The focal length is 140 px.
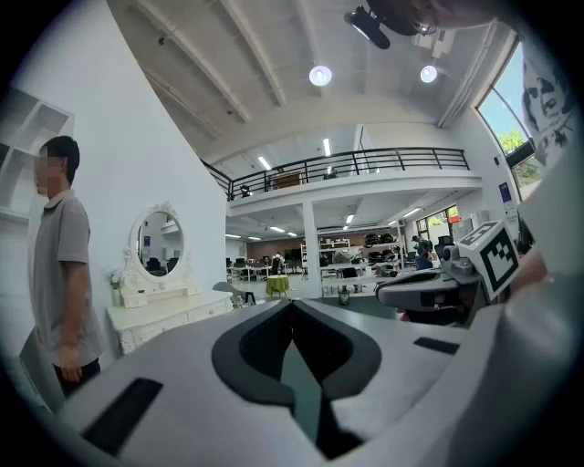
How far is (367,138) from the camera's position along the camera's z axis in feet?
11.722

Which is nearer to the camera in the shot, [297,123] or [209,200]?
[209,200]

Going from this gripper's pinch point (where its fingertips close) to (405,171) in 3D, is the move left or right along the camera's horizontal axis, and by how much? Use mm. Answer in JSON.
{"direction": "right", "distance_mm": 2849}

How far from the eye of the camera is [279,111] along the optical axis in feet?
13.171

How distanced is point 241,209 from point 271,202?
1.008 meters

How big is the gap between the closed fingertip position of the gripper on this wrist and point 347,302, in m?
2.945

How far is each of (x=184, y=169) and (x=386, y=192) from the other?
12.877 feet

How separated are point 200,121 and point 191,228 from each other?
529.3cm

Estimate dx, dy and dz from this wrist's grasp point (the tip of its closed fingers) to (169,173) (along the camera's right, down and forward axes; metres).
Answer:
(-1.237, -0.677, 0.943)

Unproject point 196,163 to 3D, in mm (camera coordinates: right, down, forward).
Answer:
(-1169, -888, 1396)

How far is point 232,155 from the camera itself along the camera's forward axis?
15.550ft

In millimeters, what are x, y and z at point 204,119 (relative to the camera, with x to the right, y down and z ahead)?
(-3243, -4375, 3749)

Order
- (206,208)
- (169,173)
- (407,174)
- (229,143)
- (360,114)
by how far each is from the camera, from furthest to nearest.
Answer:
(229,143)
(360,114)
(407,174)
(206,208)
(169,173)

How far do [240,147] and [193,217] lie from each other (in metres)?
4.583

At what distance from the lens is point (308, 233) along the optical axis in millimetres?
3256

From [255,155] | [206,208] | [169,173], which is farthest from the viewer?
[255,155]

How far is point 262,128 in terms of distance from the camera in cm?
427.0

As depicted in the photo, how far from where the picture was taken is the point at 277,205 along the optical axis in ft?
11.732

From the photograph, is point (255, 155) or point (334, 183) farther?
point (255, 155)

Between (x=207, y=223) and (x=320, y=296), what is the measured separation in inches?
113.98

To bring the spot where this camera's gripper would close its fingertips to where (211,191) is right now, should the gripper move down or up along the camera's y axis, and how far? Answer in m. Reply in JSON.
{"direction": "up", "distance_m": 0.632}

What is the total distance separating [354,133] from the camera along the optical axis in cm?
449.7

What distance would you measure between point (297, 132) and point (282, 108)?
1310 millimetres

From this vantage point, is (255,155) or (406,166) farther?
(255,155)

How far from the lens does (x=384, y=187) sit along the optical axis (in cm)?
287.9

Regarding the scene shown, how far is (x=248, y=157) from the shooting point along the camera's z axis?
19.662 ft

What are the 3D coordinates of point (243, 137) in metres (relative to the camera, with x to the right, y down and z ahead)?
(-1.855, -3.782, 4.494)
